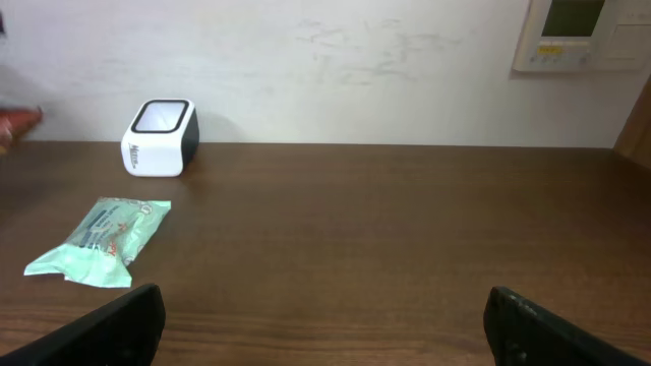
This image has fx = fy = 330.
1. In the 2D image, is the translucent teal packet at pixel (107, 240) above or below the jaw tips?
above
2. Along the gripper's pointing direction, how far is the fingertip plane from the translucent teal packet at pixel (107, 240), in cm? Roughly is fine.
19
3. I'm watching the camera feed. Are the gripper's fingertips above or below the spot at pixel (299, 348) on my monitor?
above
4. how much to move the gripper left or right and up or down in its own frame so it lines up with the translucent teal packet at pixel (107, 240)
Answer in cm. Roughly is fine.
left 21, then down 11
